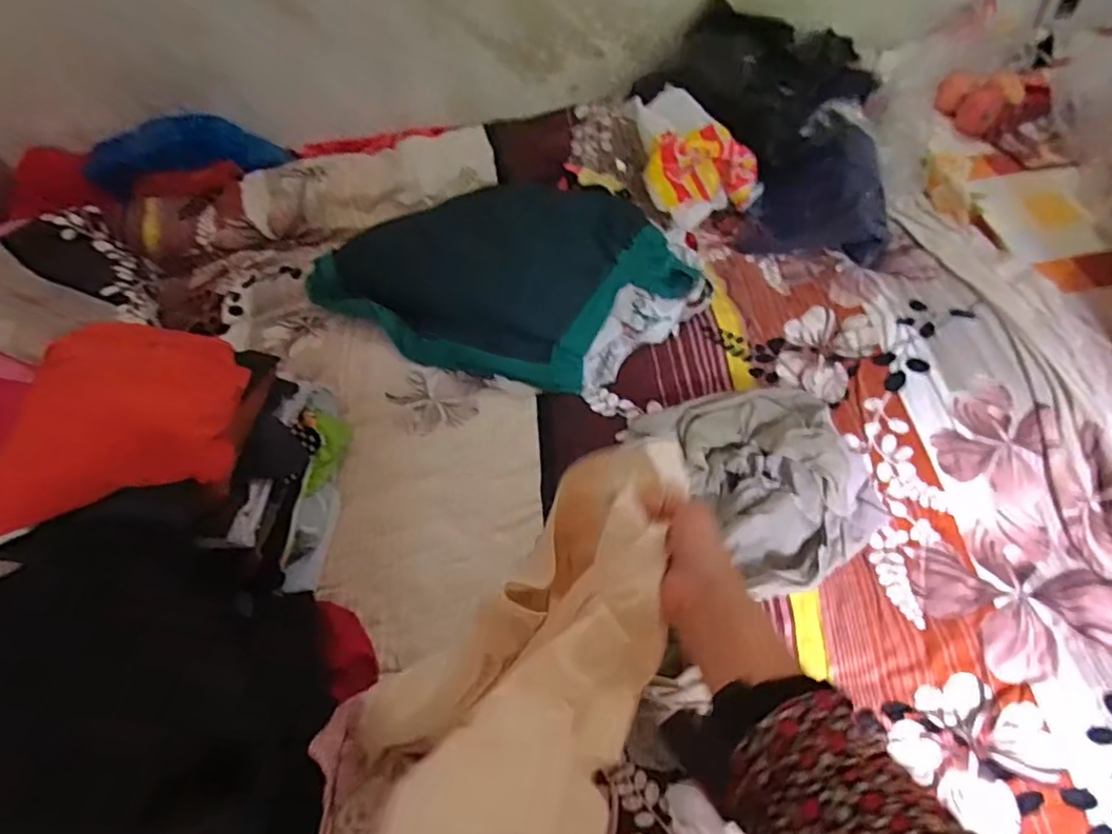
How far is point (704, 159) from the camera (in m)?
1.06
